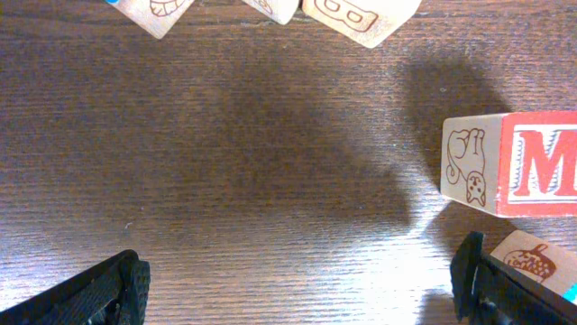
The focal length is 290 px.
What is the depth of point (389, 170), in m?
0.114
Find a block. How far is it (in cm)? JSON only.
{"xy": [509, 152], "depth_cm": 8.3}
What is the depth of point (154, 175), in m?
0.112
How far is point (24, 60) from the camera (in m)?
0.106
